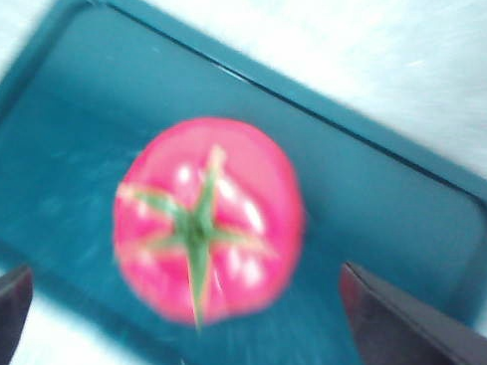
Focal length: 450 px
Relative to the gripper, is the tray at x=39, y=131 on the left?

Yes

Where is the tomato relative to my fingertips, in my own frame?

Getting the fingertips onto the tomato requires moving 6 millimeters to the right, 1 millimeter up and 33 millimeters forward.

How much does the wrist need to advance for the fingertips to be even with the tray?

In the pointing direction, the distance still to close between the jaws and the tray is 122 millimeters.

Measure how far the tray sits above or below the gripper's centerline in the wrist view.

In the wrist camera image, the vertical offset of the tray from the gripper's pointing line is 6 millimeters up.

